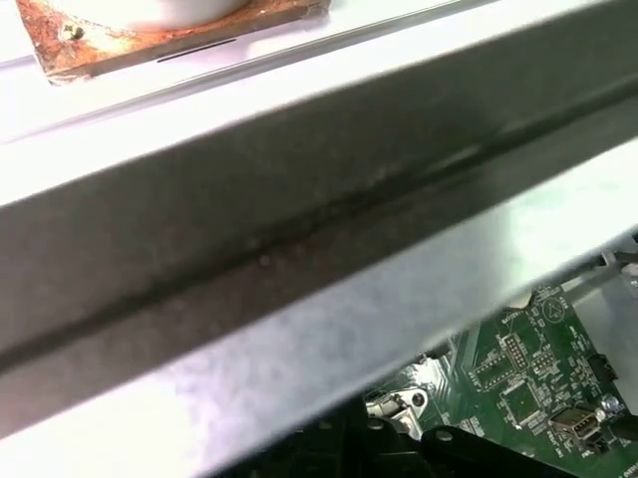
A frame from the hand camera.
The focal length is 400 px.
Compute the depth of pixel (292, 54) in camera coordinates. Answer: Around 8.7 in
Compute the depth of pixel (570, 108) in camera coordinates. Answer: Around 2.3 in
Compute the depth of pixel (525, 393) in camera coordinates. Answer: Around 7.2 in
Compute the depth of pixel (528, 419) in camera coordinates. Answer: Around 7.1 in
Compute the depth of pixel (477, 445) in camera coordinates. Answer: Around 3.8 in
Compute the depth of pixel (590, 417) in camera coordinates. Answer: Around 6.8 in
